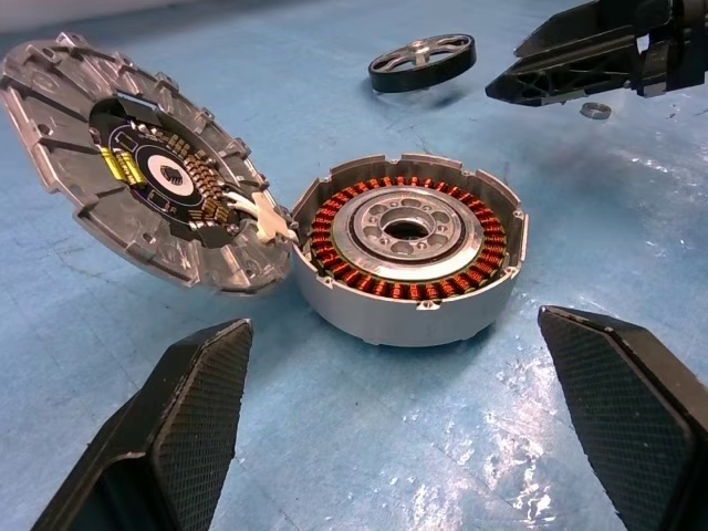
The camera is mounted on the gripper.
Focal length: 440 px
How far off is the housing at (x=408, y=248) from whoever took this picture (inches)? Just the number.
6.5
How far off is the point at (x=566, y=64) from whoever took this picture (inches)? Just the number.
8.3
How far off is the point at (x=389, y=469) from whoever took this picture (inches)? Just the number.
5.2
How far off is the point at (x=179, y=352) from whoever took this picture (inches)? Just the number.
3.2
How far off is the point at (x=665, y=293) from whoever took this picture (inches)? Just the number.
7.3
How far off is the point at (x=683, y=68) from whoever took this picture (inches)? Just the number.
7.8
